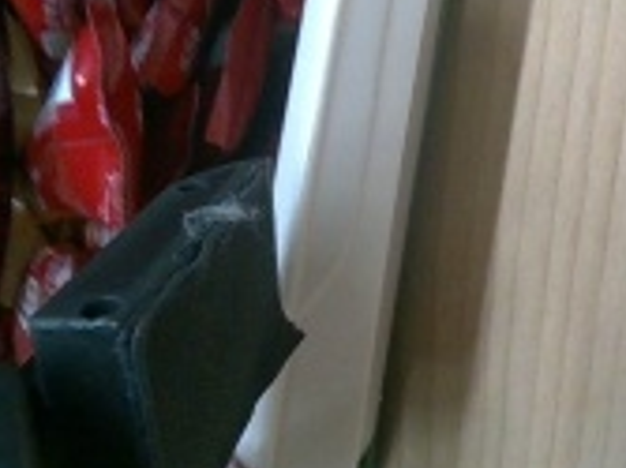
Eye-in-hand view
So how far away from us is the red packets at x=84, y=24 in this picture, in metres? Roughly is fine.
It's roughly 0.12 metres from the lens.
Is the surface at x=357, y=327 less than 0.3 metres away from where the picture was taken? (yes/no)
yes
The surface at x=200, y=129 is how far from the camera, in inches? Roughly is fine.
I'd estimate 5 inches.
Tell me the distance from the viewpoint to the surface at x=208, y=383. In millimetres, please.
I'd estimate 79 millimetres.
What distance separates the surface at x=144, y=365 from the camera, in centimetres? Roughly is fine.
Approximately 7 centimetres.
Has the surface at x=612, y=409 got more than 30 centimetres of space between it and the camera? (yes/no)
no
